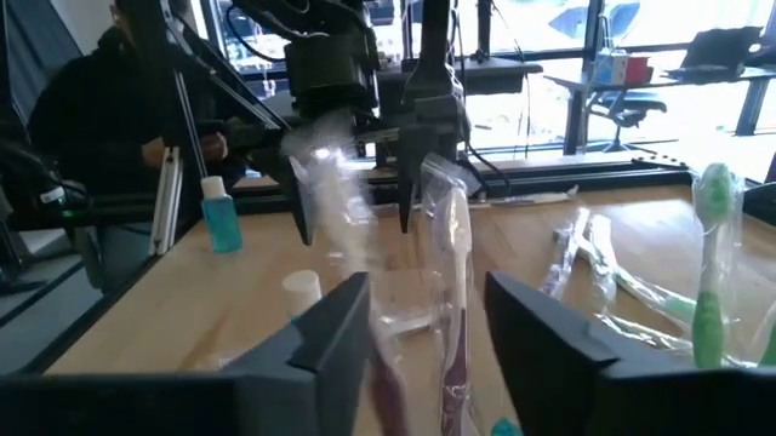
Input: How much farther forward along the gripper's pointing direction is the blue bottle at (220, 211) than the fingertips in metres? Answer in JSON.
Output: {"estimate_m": 0.326}
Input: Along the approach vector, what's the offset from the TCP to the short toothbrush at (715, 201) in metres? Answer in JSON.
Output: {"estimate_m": 0.081}
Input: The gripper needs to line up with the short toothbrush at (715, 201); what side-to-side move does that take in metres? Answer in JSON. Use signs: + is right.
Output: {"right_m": 0.142}
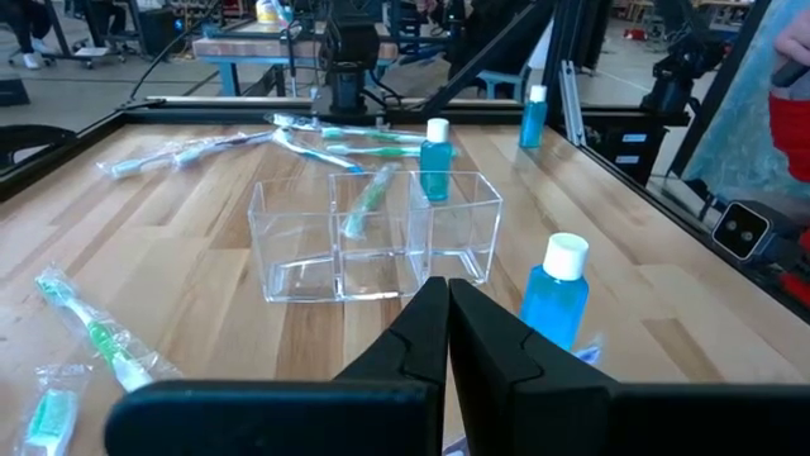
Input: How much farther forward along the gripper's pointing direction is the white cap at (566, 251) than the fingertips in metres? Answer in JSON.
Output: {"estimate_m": 0.129}
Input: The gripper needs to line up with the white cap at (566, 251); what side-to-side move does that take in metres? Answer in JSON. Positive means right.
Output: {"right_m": 0.084}
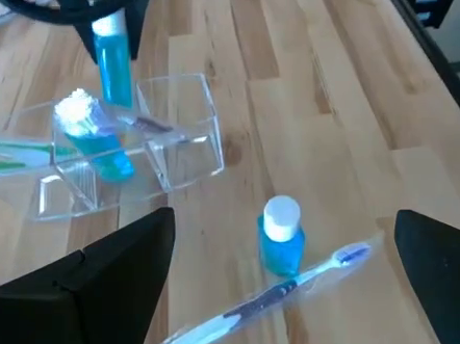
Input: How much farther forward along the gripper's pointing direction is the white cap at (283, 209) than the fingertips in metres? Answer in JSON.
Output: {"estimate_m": 0.093}
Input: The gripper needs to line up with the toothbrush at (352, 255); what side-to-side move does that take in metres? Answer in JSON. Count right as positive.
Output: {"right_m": 0.071}
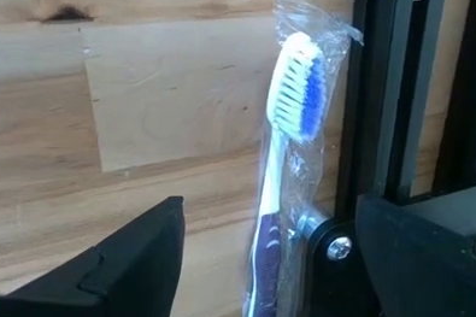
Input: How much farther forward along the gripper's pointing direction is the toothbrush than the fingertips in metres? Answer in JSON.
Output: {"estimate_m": 0.019}
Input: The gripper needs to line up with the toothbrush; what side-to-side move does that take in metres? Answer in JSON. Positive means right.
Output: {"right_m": 0.007}
